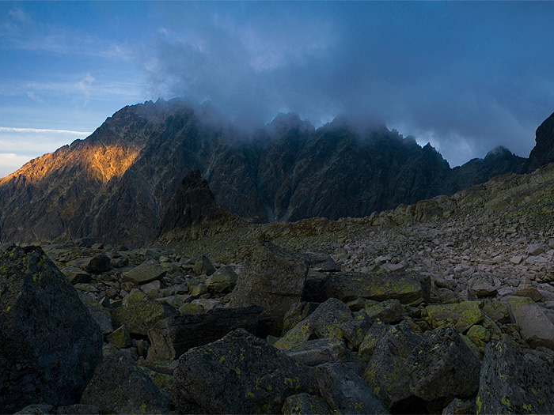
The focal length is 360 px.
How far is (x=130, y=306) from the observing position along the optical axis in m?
7.61

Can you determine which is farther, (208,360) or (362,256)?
(362,256)

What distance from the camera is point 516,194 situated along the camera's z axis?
2742 cm

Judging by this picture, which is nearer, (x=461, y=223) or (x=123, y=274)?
(x=123, y=274)

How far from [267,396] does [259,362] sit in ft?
1.29

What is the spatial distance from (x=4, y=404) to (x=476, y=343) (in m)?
6.82

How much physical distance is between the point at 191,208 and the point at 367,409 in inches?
2253

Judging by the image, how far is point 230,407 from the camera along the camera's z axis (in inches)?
160

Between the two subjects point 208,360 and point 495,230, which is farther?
point 495,230

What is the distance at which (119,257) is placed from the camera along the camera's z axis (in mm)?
16212

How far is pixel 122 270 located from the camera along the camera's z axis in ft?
44.0

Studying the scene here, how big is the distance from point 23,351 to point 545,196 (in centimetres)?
2929

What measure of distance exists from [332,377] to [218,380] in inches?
52.8

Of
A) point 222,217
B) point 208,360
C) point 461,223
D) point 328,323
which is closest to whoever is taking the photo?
point 208,360

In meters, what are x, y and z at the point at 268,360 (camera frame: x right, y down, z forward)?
(-0.11, 1.92, 4.46)

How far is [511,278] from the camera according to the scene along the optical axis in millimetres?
11830

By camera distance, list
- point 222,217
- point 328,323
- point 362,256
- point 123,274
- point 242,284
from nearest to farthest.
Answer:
1. point 328,323
2. point 242,284
3. point 123,274
4. point 362,256
5. point 222,217

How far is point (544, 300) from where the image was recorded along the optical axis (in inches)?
342

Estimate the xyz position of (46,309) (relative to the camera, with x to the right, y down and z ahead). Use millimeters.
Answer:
(-2989, 1324, 4558)

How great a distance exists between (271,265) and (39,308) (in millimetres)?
4904

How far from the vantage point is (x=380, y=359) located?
4.79m

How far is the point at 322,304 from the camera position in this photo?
6.99 meters

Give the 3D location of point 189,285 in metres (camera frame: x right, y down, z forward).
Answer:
(-3.03, 2.72, 12.26)
